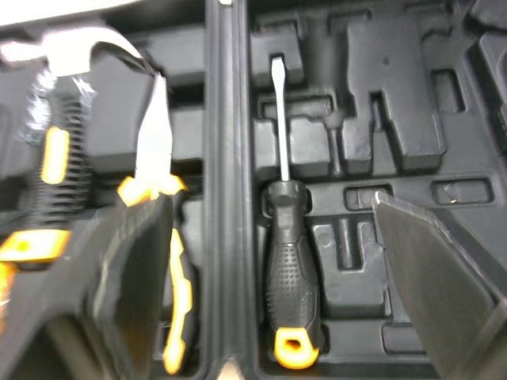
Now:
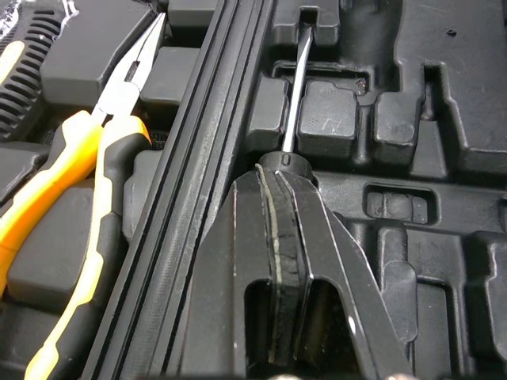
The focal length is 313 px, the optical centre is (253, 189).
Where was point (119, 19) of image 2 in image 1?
[128, 91]
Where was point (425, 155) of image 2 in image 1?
[380, 160]
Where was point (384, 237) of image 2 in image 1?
[361, 228]
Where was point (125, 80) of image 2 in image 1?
[154, 147]
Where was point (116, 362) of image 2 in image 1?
[219, 340]
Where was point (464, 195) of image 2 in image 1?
[411, 182]
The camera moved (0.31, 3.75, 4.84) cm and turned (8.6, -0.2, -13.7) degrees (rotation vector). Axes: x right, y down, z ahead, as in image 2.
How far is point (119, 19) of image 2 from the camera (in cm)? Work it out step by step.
In image 1: (128, 91)
Lens distortion: small
Without the rotation = (128, 91) rotated by (-8.6, 0.2, 13.7) degrees = (154, 115)
Disparity in y = 115 - 19 = 96 px
Pixels from centre = 115 - 189 = -74 px
Depth = (focal length * move down - pixels from centre * move ahead) / disparity = (313 * 3.75 - (-74) * 4.84) / 96 = (1173.75 - (-358.16)) / 96 = 1531.91 / 96 = 16.0 cm
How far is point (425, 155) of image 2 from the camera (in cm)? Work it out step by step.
In image 1: (380, 160)
Lens distortion: small
Without the rotation = (380, 160) rotated by (-8.6, 0.2, 13.7) degrees = (380, 238)
Disparity in y = 238 - 155 = 83 px
Pixels from centre = 238 - 189 = 49 px
Depth = (focal length * move down - pixels from centre * move ahead) / disparity = (313 * 3.75 - 49 * 4.84) / 83 = (1173.75 - 237.16) / 83 = 936.59 / 83 = 11.3 cm
